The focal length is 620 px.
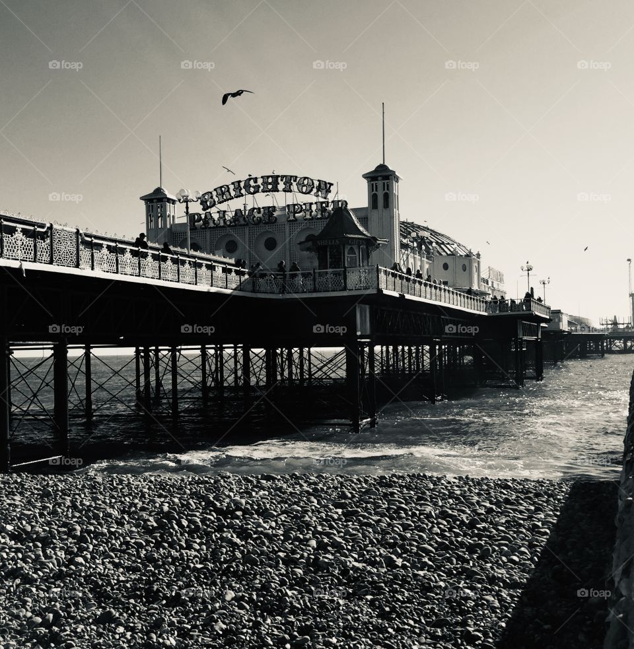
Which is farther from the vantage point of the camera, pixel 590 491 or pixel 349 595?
pixel 590 491

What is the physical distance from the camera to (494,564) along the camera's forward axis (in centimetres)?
1123

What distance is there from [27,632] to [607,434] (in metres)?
27.3

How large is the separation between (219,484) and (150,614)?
755 cm

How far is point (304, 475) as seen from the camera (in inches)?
751

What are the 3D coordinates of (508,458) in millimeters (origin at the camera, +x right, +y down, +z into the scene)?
(7351, 5137, 23750)

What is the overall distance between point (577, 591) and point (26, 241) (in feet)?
48.5

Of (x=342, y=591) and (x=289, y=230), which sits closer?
(x=342, y=591)

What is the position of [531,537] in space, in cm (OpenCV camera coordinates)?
(438, 435, 1268)

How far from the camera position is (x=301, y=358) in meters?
50.6

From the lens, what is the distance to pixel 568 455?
947 inches

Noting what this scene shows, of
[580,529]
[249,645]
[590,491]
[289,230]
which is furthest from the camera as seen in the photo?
[289,230]

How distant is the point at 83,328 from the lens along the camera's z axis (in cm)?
2111

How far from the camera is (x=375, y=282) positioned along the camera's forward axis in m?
27.2

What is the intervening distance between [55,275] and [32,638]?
11014 mm

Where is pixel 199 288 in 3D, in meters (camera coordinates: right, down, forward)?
(-4.39, -1.36, 23.19)

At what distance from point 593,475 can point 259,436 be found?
1526 cm

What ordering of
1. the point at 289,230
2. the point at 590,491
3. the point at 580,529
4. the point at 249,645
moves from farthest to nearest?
the point at 289,230, the point at 590,491, the point at 580,529, the point at 249,645

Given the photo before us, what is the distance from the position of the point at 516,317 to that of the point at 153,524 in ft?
157

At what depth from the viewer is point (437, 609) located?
9578 mm

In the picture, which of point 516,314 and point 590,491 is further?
point 516,314

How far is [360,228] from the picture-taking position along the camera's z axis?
32.3 meters

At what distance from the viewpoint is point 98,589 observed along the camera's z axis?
34.1ft
